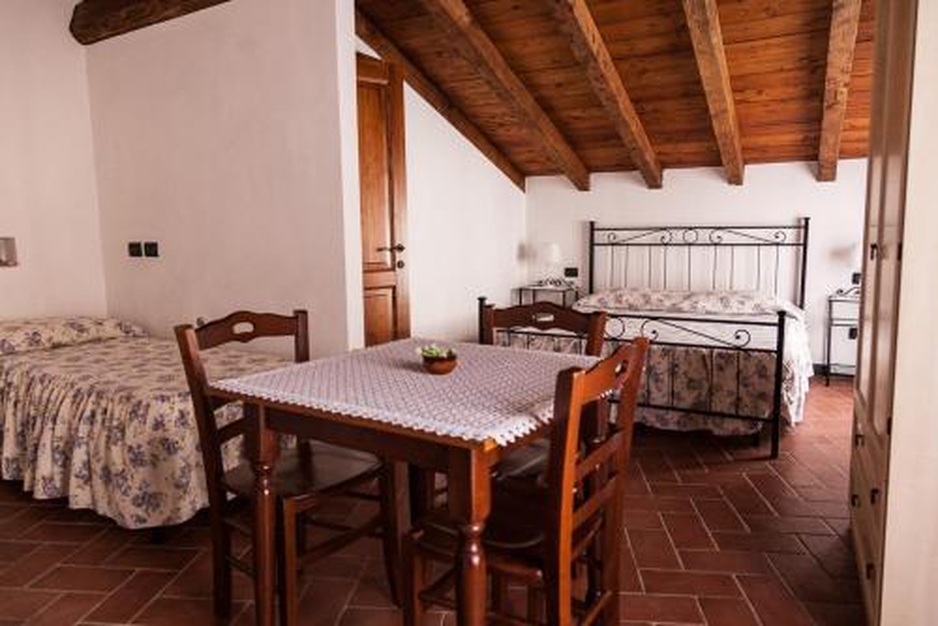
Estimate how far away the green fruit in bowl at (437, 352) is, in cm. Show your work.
Endpoints: (417, 351), (454, 351)
Actual size ≈ 10.3 cm
Size in the image = 454 − 417 = 37 px
Focal length ≈ 650 px
Depth = focal length × actual size ÷ size in the image = 650 × 10.3 ÷ 37 = 180.9 cm
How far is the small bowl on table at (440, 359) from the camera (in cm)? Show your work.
Endpoints: (419, 356), (457, 356)
Actual size ≈ 10.3 cm
Size in the image = 457 − 419 = 38 px
Depth = focal length × actual size ÷ size in the image = 650 × 10.3 ÷ 38 = 176.2 cm
